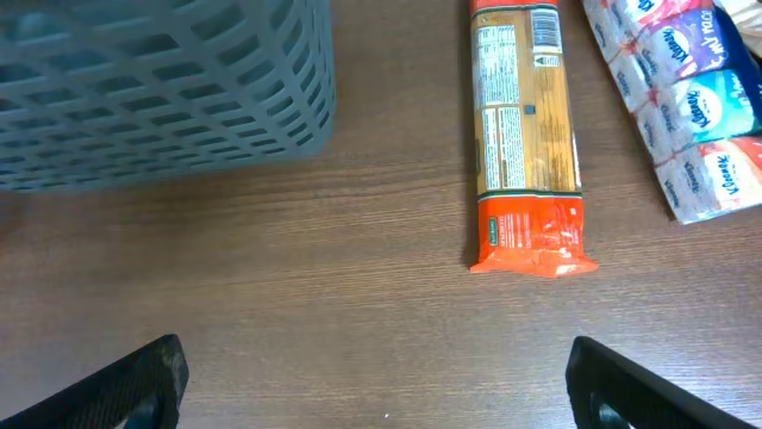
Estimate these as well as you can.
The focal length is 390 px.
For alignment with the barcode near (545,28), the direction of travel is right.
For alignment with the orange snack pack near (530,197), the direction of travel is right.
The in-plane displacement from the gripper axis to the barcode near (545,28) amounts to 15.4 cm to the right and 8.0 cm up.
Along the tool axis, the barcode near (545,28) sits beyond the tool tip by 32.6 cm.
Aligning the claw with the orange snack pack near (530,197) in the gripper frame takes 12.5 cm to the right and 4.9 cm down.
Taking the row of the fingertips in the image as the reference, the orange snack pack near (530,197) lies above it.
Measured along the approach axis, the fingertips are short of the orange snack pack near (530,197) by 22.5 cm.
